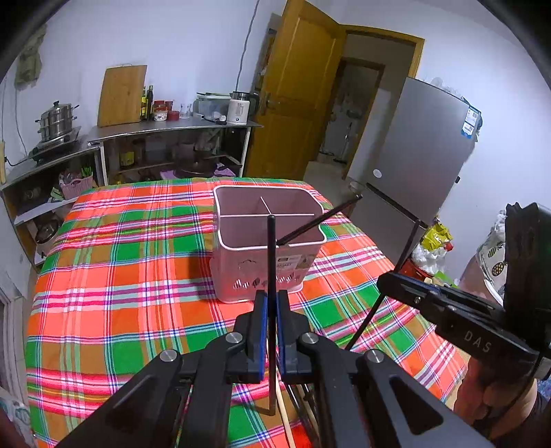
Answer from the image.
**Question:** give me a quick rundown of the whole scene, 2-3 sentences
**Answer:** A table with a colourful plaid cloth holds a pink two-compartment container and several dark and pale sticks, with black gripper parts in the foreground. Behind it are a counter with a metal pot, a cutting board and a kettle, plus an open wooden door. A grey fridge stands on the right.

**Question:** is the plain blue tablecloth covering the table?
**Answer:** It's multicoloured plaid, not plain blue.

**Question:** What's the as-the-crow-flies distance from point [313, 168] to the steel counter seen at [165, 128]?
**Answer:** 248.3 cm

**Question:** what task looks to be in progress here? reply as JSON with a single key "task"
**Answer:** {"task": "sorting chopsticks into a holder"}

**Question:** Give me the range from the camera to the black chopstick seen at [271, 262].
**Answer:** 11.2 cm

